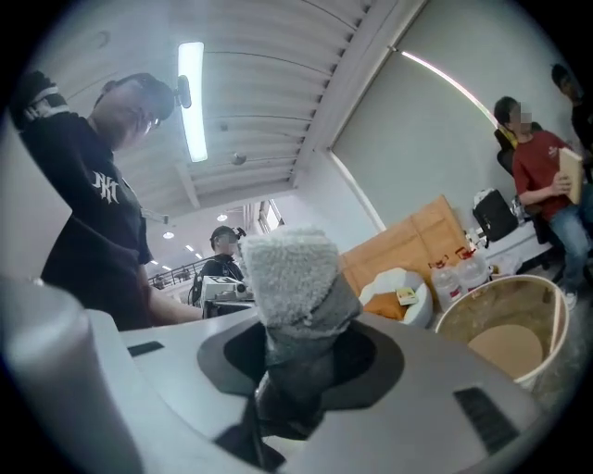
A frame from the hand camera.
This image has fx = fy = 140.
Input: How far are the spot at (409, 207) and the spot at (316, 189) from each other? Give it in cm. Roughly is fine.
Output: My estimate is 158cm.
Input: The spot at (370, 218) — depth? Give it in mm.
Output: The camera is 1791mm from the spot at (370, 218).
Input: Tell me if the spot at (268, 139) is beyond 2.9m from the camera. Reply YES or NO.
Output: NO.
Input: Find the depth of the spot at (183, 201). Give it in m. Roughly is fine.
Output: Depth: 2.01m.
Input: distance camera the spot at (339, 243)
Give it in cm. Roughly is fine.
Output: The camera is 241cm from the spot at (339, 243).
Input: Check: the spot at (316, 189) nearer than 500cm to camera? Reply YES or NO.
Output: YES.
